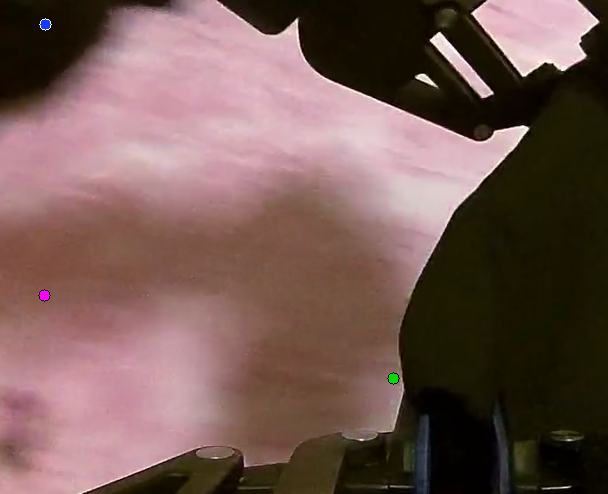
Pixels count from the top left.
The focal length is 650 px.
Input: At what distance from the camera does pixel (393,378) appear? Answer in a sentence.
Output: The camera sees pixel (393,378) at a depth of 0.306 metres.
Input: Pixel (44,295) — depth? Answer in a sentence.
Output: The z-distance from the camera to pixel (44,295) is 0.380 metres.
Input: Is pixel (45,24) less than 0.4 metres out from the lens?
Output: no
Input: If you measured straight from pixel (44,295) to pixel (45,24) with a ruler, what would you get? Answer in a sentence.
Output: Between pixel (44,295) and pixel (45,24), the distance is 0.290 metres.
